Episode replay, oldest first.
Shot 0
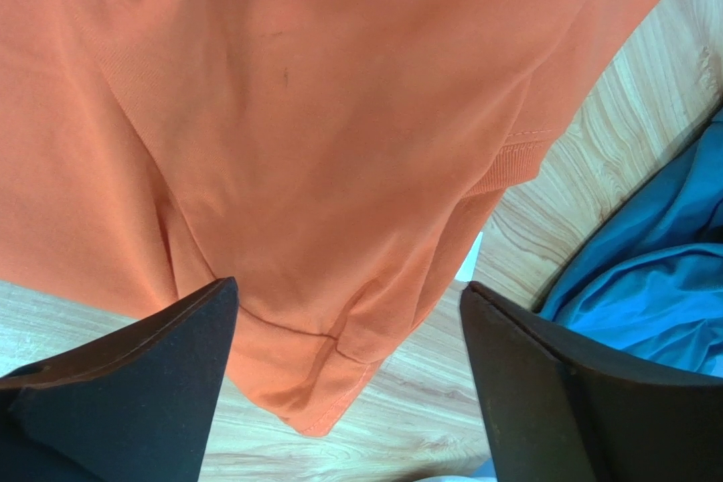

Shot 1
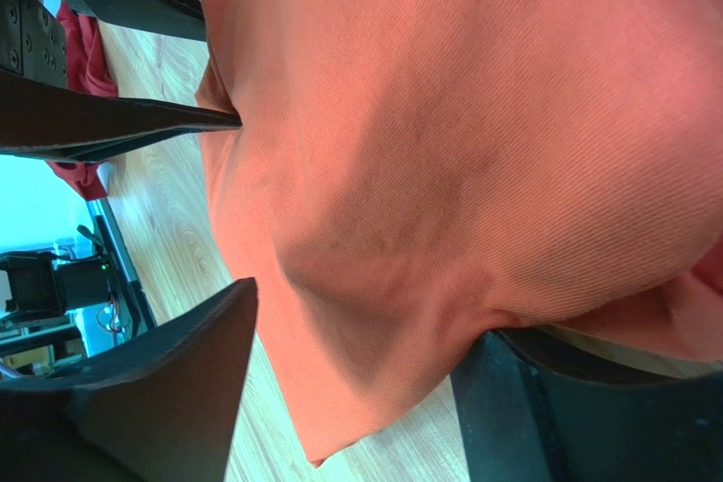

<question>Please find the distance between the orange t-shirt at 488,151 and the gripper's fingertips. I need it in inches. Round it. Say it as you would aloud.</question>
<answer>Three inches.</answer>
